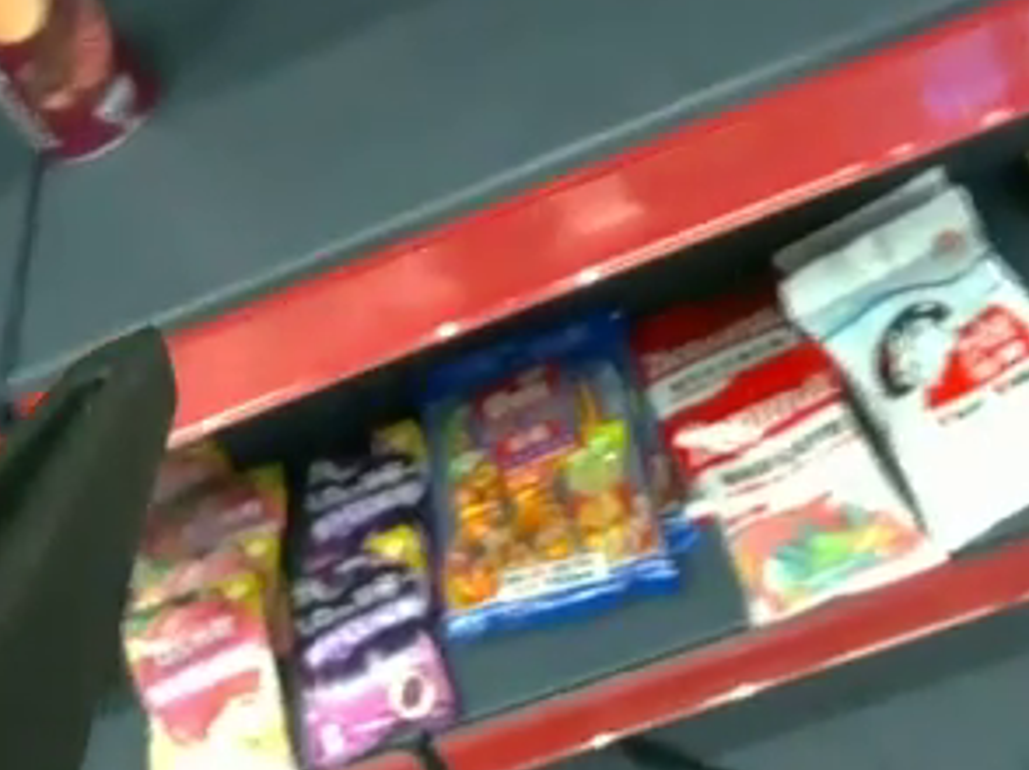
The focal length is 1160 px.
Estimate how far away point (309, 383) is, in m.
0.445
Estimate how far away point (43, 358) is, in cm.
45.5
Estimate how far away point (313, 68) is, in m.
0.517
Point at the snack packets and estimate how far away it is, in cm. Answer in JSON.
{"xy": [575, 477], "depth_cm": 81.1}
